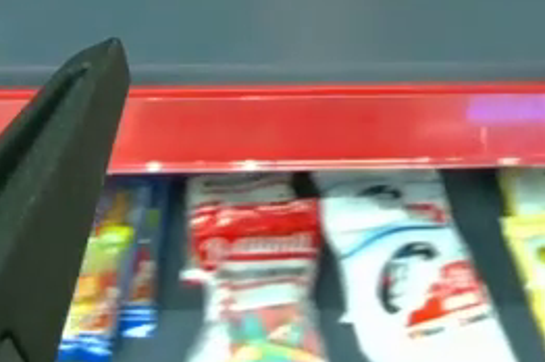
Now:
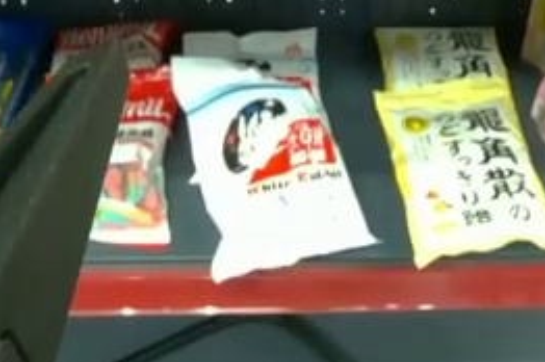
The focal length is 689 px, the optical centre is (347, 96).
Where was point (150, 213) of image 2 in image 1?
[310, 354]
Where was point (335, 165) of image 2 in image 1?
[486, 305]
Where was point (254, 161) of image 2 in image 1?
[409, 304]
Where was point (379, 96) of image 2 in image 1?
[508, 222]
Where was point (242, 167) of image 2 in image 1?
[396, 309]
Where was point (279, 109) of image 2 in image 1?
[431, 252]
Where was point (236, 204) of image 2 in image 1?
[395, 347]
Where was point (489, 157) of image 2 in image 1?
out of view
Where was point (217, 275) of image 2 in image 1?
out of view
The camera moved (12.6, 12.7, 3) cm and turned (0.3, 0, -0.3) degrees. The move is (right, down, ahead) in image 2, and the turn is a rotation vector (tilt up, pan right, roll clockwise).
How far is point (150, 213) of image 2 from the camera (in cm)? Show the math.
Match in image 1: (310, 354)
Lens distortion: small
Without the rotation = (310, 354) rotated by (-0.3, 0, 0.3) degrees = (309, 358)
Disparity in x = 309 - 150 = 159 px
Pixels from centre = 309 - 347 = -38 px
Depth = (focal length * move right - pixels from centre * move ahead) / disparity = (689 * 12.6 - (-38) * 3) / 159 = (8681.4 - (-114)) / 159 = 8795.4 / 159 = 55.3 cm
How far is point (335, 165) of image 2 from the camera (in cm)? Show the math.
Match in image 1: (486, 305)
Lens distortion: small
Without the rotation = (486, 305) rotated by (-0.3, 0, 0.3) degrees = (485, 310)
Disparity in x = 485 - 335 = 150 px
Pixels from centre = 485 - 347 = 138 px
Depth = (focal length * move right - pixels from centre * move ahead) / disparity = (689 * 12.6 - 138 * 3) / 150 = (8681.4 - 414) / 150 = 8267.4 / 150 = 55.1 cm
